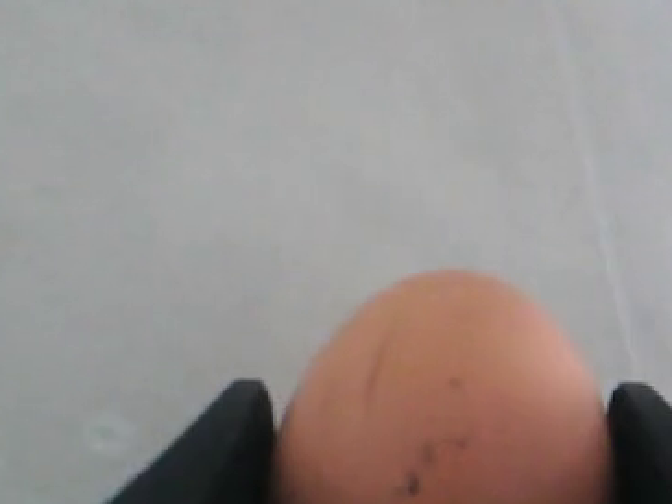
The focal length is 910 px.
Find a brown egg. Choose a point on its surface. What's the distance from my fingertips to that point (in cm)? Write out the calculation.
Where the fingertips would meet: pixel (442, 447), depth: about 12.0 cm
Brown egg: pixel (442, 473), depth: about 8.5 cm
Forward = object depth - fingertip depth = 8.5 - 12.0 = -3.5 cm
Right of the fingertips: about 0.0 cm
Down from the fingertips: about -0.7 cm
Distance = sqrt(forward^2 + right^2 + down^2) = sqrt((-3.5)^2 + 0.0^2 + (-0.7)^2) = 3.6 cm
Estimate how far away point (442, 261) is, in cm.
20.2
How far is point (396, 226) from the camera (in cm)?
20.0
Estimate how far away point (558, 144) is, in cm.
20.9
